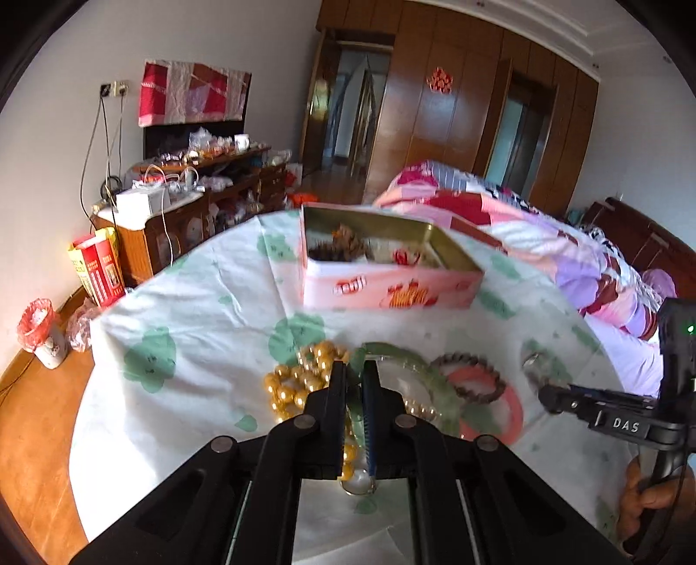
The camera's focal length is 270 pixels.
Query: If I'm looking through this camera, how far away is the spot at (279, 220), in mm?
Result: 375 mm
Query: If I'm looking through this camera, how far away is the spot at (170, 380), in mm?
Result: 142 mm
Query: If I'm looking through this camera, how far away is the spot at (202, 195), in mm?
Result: 1018 mm
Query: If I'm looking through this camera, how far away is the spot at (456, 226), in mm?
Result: 641 mm
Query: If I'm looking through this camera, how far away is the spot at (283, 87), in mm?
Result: 1937 mm
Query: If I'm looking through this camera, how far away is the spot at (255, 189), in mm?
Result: 1619 mm
